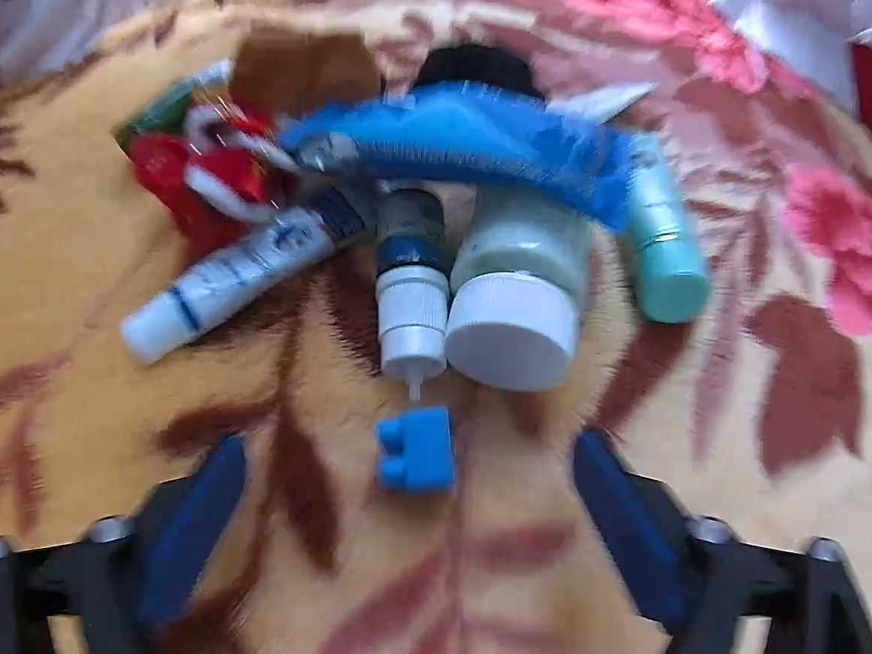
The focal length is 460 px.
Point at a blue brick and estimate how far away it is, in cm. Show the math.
Pixel: (414, 448)
Opposite edges: (411, 408), (417, 493)
Apparent span = √((417 − 411)² + (493 − 408)²) = 85 px
Real span ≈ 2.2 cm
Distance from the camera = focal length × real span ÷ apparent span = 460 × 2.2 ÷ 85 = 11.9 cm
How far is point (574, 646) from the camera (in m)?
0.096
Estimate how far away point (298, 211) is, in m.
0.160
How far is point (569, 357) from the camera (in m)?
0.118
